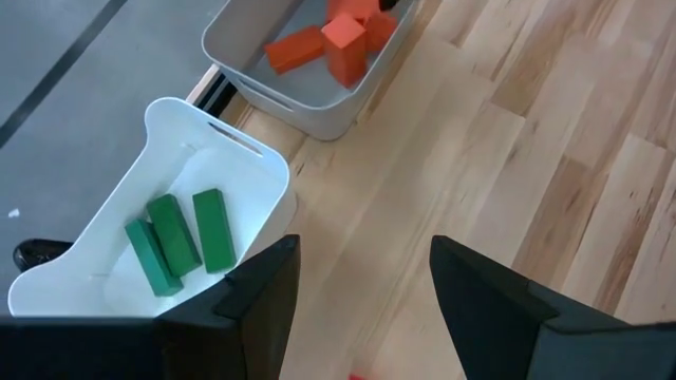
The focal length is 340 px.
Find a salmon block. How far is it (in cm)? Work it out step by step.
Pixel: (297, 49)
Opposite edges: (290, 35), (302, 64)
Apparent span = √((302 − 290)² + (64 − 35)²) = 31 px
Physical span ≈ 3.3 cm
Depth = focal length × physical span ÷ apparent span = 340 × 3.3 ÷ 31 = 36.2 cm
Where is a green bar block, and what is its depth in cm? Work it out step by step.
Pixel: (207, 201)
Opposite edges: (205, 191), (222, 269)
Apparent span = √((222 − 205)² + (269 − 191)²) = 80 px
Physical span ≈ 7.3 cm
Depth = focal length × physical span ÷ apparent span = 340 × 7.3 ÷ 80 = 31.0 cm
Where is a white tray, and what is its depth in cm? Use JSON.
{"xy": [201, 156], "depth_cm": 34.1}
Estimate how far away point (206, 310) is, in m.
0.060
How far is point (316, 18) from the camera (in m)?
0.373
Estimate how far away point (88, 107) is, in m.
1.330
